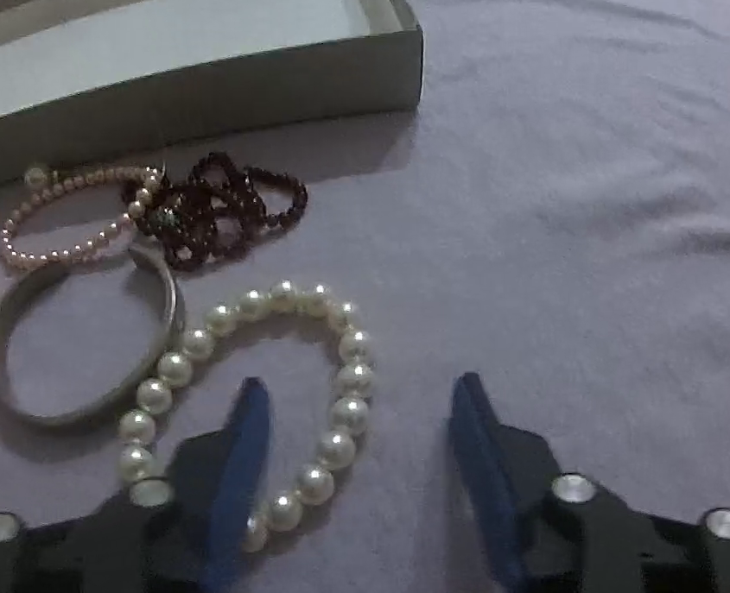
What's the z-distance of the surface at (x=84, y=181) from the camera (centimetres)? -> 18.2 cm
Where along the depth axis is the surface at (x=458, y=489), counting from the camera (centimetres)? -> 11.5 cm
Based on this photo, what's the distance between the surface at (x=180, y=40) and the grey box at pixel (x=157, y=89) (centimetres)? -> 10.4 cm
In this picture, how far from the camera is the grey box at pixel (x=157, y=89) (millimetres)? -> 169 mm
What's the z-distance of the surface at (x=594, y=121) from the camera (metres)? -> 0.192 m
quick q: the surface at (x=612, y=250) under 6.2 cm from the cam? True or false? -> false
